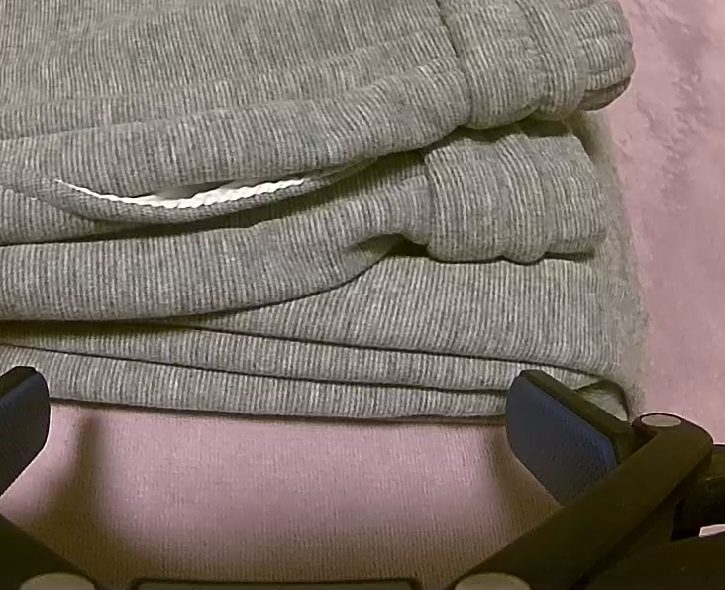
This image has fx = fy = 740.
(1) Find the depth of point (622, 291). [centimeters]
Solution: It's 18.1cm away.
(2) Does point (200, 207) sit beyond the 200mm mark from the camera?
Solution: no
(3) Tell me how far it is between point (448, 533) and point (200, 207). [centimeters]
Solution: Around 9.7cm.
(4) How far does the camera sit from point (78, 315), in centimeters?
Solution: 14.9cm, roughly.
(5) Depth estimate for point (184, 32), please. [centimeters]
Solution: Looks like 18.2cm.
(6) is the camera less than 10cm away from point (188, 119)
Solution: no
